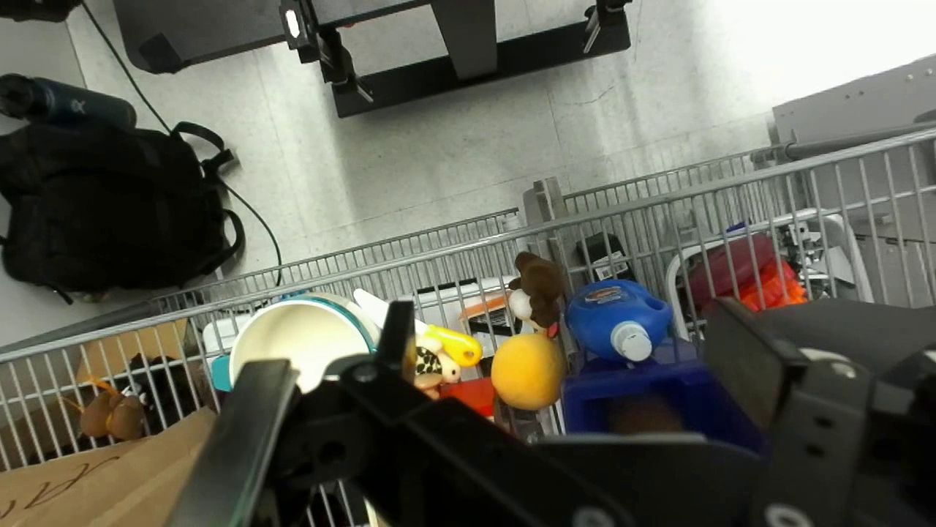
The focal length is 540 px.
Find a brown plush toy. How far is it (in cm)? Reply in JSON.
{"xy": [537, 286], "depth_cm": 45.2}
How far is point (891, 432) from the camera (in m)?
0.112
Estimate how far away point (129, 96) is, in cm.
123.5
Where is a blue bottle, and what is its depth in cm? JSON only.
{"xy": [619, 319], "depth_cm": 39.0}
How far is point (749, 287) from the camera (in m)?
0.830
